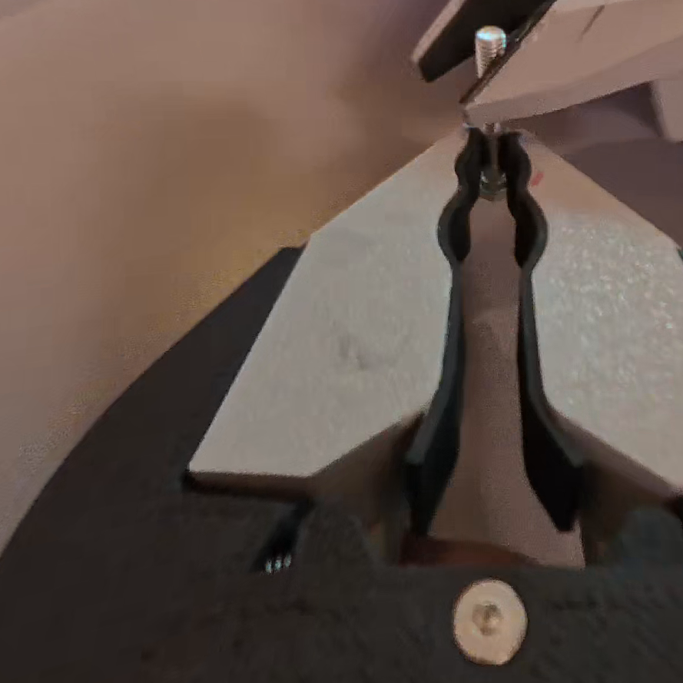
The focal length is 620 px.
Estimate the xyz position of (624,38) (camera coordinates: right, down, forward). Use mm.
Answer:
(52, -56, 98)

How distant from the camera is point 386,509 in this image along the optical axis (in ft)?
0.261

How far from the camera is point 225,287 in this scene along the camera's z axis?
18.7cm

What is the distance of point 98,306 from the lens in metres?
0.183

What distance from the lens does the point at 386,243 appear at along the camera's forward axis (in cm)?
9.6

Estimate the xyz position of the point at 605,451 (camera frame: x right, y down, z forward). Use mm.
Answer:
(29, 12, 67)

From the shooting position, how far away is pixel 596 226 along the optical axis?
9.2 cm

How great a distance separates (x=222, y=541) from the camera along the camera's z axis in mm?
69

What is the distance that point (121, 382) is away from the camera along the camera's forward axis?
0.583ft

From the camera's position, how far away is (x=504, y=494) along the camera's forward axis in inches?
6.79

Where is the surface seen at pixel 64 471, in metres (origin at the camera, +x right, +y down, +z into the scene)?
(-0.027, 0.012, 0.079)

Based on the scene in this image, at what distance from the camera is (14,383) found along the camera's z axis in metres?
0.177

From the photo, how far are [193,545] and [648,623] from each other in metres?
0.042
